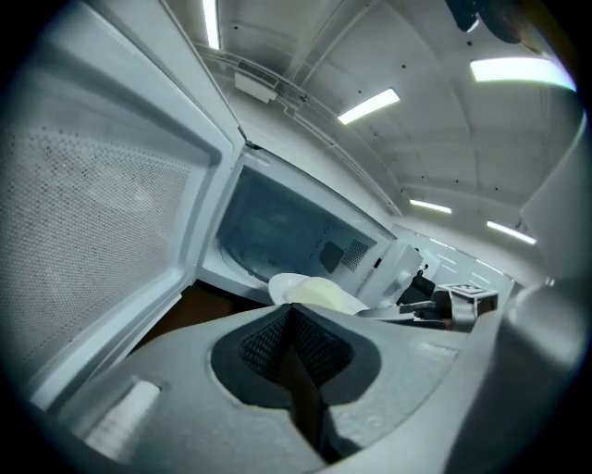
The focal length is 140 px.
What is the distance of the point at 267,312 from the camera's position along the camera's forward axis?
0.09 metres

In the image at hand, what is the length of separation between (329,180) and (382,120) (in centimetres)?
195.4

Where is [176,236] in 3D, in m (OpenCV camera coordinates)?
(-0.133, 0.001, 0.130)

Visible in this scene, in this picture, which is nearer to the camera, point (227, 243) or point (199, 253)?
point (199, 253)

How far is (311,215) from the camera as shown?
50.2 centimetres

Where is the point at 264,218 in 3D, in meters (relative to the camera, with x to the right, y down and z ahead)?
(-0.105, -0.058, 0.476)

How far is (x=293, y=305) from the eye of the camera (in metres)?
0.10

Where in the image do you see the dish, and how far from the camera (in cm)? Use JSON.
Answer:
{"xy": [314, 294], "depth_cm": 18.0}

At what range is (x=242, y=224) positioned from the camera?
0.46 m

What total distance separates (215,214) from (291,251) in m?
0.36

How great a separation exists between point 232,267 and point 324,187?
0.22 m

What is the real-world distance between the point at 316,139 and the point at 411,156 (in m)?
2.54

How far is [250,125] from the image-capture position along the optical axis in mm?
2629

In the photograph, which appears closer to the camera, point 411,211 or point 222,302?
point 222,302

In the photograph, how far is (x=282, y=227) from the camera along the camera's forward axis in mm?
498

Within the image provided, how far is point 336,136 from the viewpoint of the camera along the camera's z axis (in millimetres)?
2931

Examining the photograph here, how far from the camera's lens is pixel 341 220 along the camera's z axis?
23.8 centimetres

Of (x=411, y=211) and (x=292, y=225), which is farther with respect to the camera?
(x=411, y=211)
